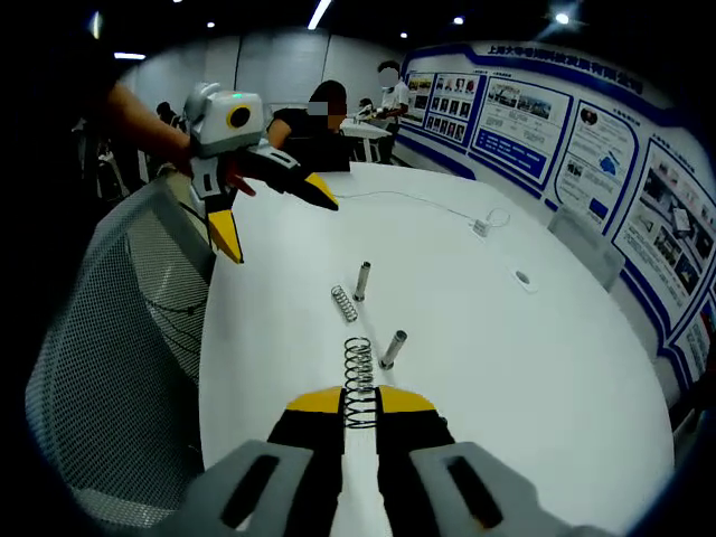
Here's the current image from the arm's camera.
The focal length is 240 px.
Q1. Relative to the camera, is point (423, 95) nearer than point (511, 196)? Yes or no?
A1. no

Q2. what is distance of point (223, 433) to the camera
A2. 15.5 centimeters

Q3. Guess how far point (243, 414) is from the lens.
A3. 17.6 centimeters

